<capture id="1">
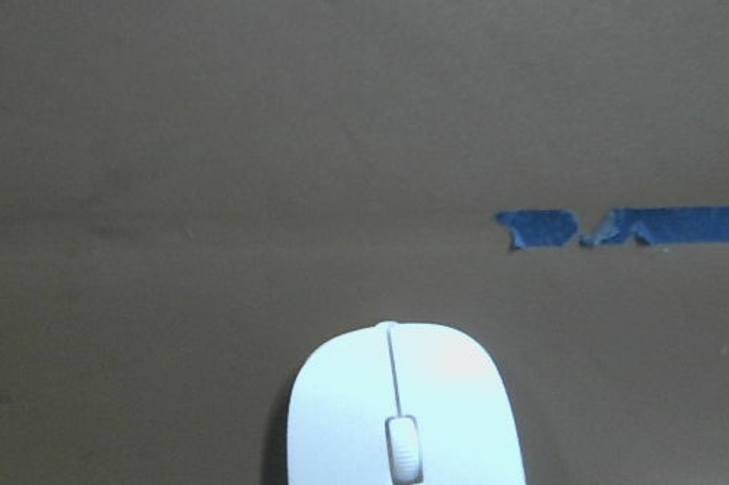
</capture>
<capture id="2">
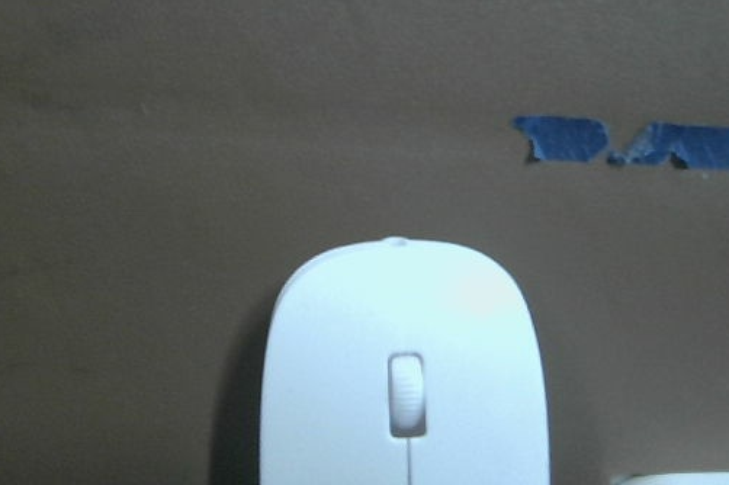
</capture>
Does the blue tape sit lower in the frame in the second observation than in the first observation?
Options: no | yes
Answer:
no
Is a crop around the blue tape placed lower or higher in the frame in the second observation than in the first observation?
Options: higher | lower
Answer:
higher
